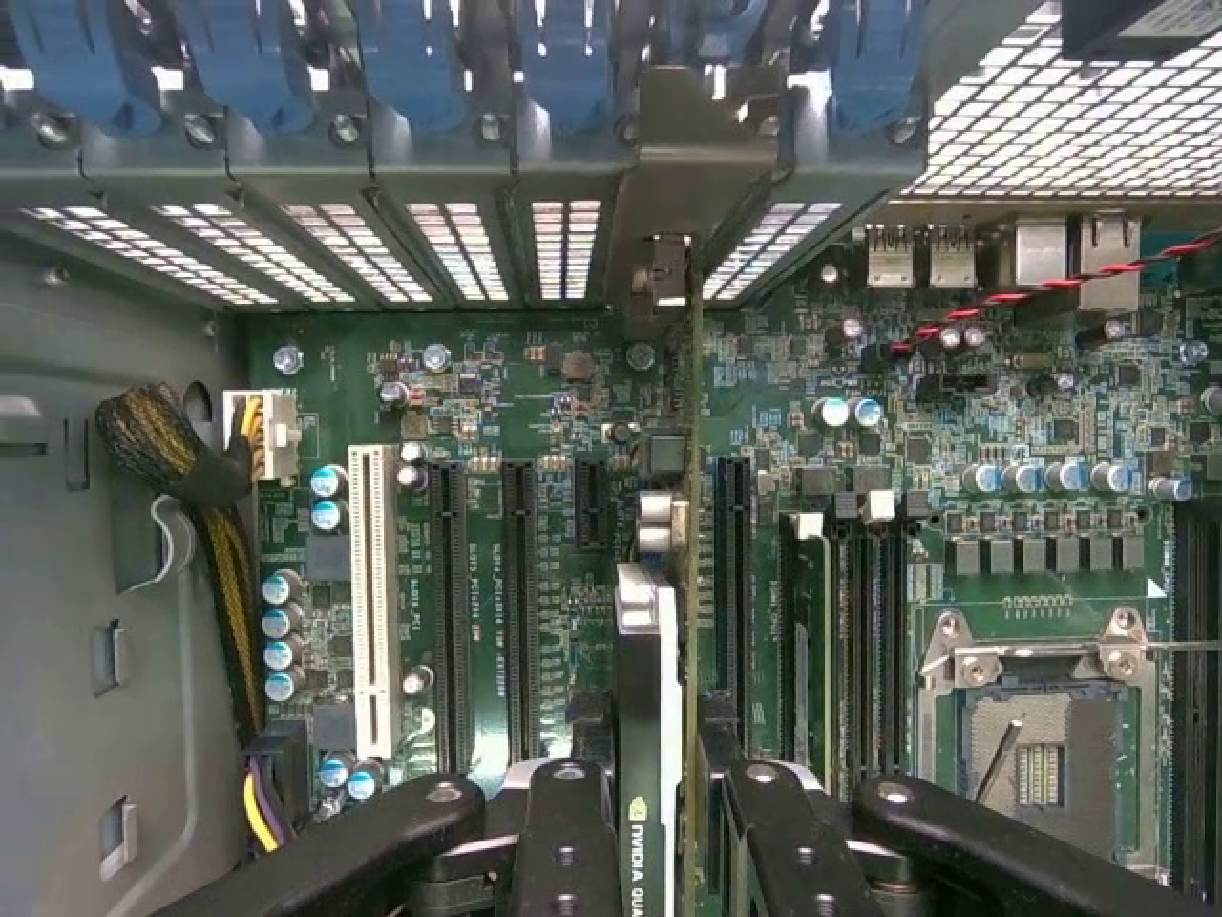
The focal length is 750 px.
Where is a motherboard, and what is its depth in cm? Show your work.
Position in the image: (951, 591)
Endpoints: (259, 530), (1197, 578)
Apparent span = √((1197 − 259)² + (578 − 530)²) = 939 px
Real span ≈ 28.2 cm
Depth = focal length × real span / apparent span = 750 × 28.2 / 939 = 22.5 cm
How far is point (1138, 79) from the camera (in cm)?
12.8
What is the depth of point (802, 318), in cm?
22.2
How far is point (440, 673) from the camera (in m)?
0.217
